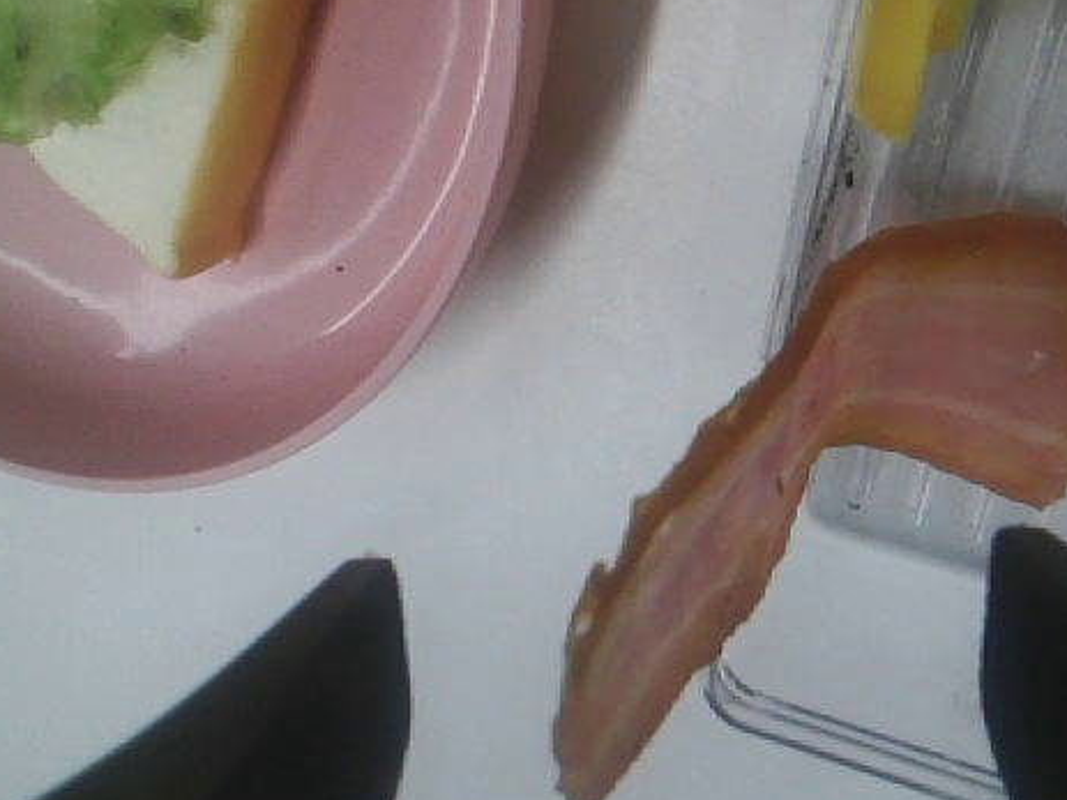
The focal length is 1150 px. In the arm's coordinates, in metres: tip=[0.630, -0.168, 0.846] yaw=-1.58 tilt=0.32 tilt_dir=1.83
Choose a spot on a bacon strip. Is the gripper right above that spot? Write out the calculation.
Bacon strip: at (957, 344)
Going straight down, the gripper lands at: (713, 537)
Gap right in the picture: about 0.023 m
Gap up in the picture: about -0.005 m (measured in the arm's xy plane; from this camera angle, the point appears above the landing spot)
Picture right, in the arm's axes = (cos(yaw), sin(yaw)) = (cos(-1.58), sin(-1.58)) = (-0.009, -1.000)
Picture up, in the arm's axes = (-sin(yaw), cos(yaw)) = (1.000, -0.009)
Move = gap right * picture right + gap up * picture up = 0.023 * (-0.009, -1.000) + (-0.005) * (1.000, -0.009) = (-0.005, -0.023) m
Target = tip + move = (0.630, -0.168) + (-0.005, -0.023) = (0.625, -0.191) m
Distance to move = sqrt((-0.005)^2 + (-0.023)^2) = 0.024 m
Lined up (within 0.02 m)? 0.024 >= 0.02, so no
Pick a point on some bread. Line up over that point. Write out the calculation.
Bread: at (169, 167)
Going straight down, the gripper lands at: (713, 537)
Gap right in the picture: about -0.117 m
Gap up in the picture: about 0.015 m
Picture right, in the arm's axes = (cos(yaw), sin(yaw)) = (cos(-1.58), sin(-1.58)) = (-0.009, -1.000)
Picture up, in the arm's axes = (-sin(yaw), cos(yaw)) = (1.000, -0.009)
Move = gap right * picture right + gap up * picture up = -0.117 * (-0.009, -1.000) + 0.015 * (1.000, -0.009) = (0.016, 0.117) m
Target = tip + move = (0.630, -0.168) + (0.016, 0.117) = (0.646, -0.051) m
Distance to move = sqrt(0.016^2 + 0.117^2) = 0.118 m
Lined up before the move (within 0.02 m)? 0.118 >= 0.02, so no
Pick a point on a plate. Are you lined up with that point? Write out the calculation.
Plate: at (86, 370)
Going straight down, the gripper lands at: (713, 537)
Gap right in the picture: about -0.154 m
Gap up in the picture: about -0.036 m (measured in the arm's xy plane; from this camera angle, the point appears above the landing spot)
Picture right, in the arm's axes = (cos(yaw), sin(yaw)) = (cos(-1.58), sin(-1.58)) = (-0.009, -1.000)
Picture up, in the arm's axes = (-sin(yaw), cos(yaw)) = (1.000, -0.009)
Move = gap right * picture right + gap up * picture up = -0.154 * (-0.009, -1.000) + (-0.036) * (1.000, -0.009) = (-0.035, 0.154) m
Target = tip + move = (0.630, -0.168) + (-0.035, 0.154) = (0.595, -0.014) m
Distance to move = sqrt((-0.035)^2 + 0.154^2) = 0.158 m
Lined up (within 0.02 m)? 0.158 >= 0.02, so no
